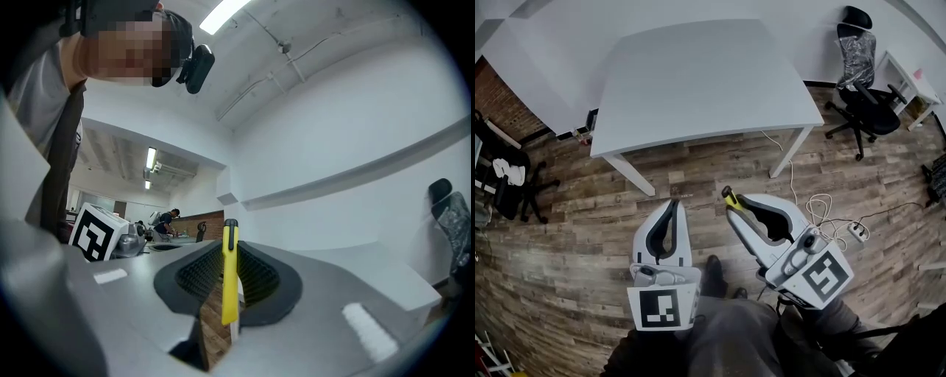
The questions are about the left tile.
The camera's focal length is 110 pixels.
Q1. From the camera's point of view, which is nearer: the spot at pixel (222, 125) or the spot at pixel (301, 115)?
A1. spot at pixel (301, 115)

Q2. Need to know if the spot at pixel (224, 119) is further from the camera than the spot at pixel (144, 107).
A2. Yep

Q3. For this image, is the camera closer to the spot at pixel (309, 121) or not, when compared with the spot at pixel (208, 105)?
A3. Yep

Q4. Roughly how far is the spot at pixel (301, 115) from the spot at pixel (224, 119) in the actual scene? I need it in meters. Leave out the unit.
A4. 1.59

Q5. Camera distance of the spot at pixel (222, 136)? I need it in meters. Leave out the unit.
A5. 2.23

